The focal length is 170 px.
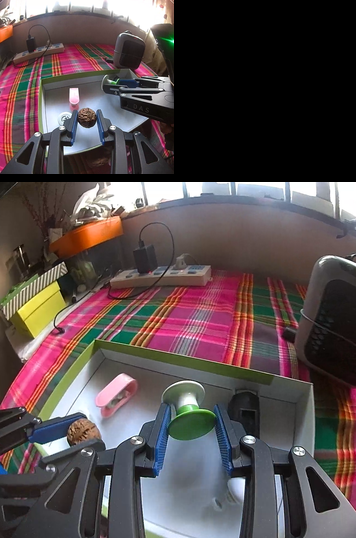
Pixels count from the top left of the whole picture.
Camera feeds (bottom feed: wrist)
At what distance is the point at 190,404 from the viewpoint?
111 millimetres

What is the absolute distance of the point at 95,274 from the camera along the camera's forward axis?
0.452 meters

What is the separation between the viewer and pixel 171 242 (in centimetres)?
41.4

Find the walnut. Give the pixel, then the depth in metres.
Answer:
[84, 431], 0.106 metres

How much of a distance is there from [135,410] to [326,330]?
204mm

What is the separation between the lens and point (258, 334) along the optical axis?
206 mm

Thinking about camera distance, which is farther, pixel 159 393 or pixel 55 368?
pixel 55 368

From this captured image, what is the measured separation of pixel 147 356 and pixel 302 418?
15.9cm

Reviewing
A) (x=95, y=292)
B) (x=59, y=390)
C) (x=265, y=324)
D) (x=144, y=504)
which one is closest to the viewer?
(x=144, y=504)

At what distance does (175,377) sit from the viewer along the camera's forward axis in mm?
176

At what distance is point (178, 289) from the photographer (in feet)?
1.074

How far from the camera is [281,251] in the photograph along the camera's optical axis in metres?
0.297

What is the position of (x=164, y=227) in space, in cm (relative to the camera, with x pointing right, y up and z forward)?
(-5.0, 39.6, 38.7)

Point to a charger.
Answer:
(145,259)

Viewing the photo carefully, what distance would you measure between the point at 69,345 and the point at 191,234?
413 millimetres

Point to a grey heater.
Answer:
[347, 319]

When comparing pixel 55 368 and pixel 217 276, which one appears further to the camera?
pixel 217 276

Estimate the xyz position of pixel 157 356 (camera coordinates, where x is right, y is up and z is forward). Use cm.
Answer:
(-2.0, 0.3, 16.5)

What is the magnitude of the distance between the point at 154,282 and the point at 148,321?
0.148 m

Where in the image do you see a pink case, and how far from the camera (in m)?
(116, 398), 0.158 m

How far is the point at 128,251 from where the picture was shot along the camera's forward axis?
48.3 cm
